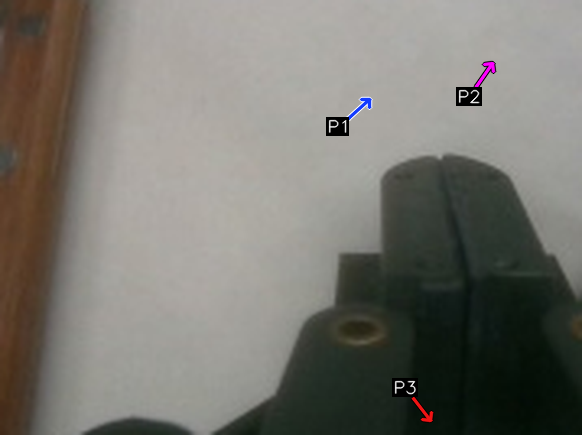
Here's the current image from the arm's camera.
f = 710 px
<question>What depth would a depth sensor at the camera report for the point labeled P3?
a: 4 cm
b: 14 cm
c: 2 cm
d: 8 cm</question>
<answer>d</answer>
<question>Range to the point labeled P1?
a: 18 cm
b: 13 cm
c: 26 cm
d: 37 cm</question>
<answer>b</answer>
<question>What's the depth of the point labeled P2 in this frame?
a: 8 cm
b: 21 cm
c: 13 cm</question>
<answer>c</answer>
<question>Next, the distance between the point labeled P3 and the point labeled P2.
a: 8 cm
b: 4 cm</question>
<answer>a</answer>
